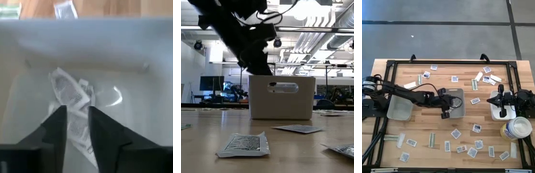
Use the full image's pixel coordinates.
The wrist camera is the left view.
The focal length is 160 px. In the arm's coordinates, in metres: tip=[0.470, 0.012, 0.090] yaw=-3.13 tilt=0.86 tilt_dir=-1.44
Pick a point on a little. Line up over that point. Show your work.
Little: at (76, 113)
Where the gripper would land: (84, 134)
Error right in the picture ≈ -0.007 m
Error up in the picture ≈ 0.023 m
Picture right, in the arm's axes = (cos(yaw), sin(yaw)) = (cos(-3.13), sin(-3.13)) = (-1.000, -0.012)
Picture up, in the arm's axes = (-sin(yaw), cos(yaw)) = (0.012, -1.000)
Move = error right · picture right + error up · picture up = -0.007 · (-1.000, -0.012) + 0.023 · (0.012, -1.000) = (0.007, -0.023) m
Target = tip + move = (0.470, 0.012) + (0.007, -0.023) = (0.477, -0.011) m
Length of the move = √(0.007² + (-0.023)²) = 0.024 m
Lined up before the move (within 0.02 m)? 0.024 ≥ 0.02, so no
